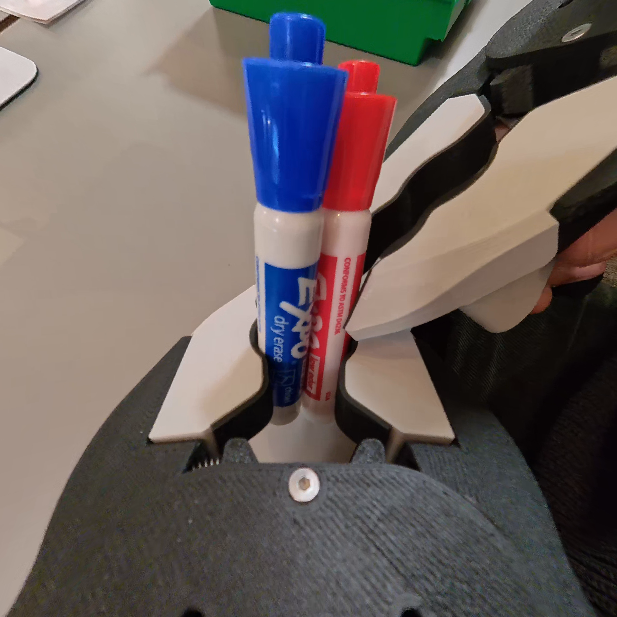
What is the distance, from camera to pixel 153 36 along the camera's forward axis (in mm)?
302

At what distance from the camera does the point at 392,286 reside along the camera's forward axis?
2.88 inches

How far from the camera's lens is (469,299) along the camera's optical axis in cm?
7.0

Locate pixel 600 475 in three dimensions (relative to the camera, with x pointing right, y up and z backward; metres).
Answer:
(0.170, -0.097, -0.151)

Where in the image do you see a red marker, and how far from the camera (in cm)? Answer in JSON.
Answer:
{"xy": [359, 150], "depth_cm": 5.8}

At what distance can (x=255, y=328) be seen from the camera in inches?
3.85

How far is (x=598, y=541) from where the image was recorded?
5.34 inches

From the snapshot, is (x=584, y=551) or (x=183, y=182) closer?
(x=584, y=551)

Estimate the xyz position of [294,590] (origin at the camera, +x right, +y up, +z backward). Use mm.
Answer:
(-2, -42, -38)

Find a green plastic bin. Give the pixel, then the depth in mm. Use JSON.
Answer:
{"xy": [350, 30], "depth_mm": 265}

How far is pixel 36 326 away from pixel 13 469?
0.316 feet

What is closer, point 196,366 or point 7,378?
point 196,366

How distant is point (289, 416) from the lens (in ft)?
0.333

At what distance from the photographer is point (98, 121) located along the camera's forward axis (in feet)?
0.861

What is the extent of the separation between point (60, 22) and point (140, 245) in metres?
0.359

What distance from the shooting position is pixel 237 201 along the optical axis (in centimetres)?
22.5

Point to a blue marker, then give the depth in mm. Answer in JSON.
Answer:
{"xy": [294, 140], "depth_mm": 47}

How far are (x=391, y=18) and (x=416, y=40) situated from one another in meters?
0.029

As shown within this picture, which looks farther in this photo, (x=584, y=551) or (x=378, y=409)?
(x=584, y=551)

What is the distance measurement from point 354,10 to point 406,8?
51 millimetres

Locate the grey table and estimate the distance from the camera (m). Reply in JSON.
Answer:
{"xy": [117, 201], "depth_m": 0.230}
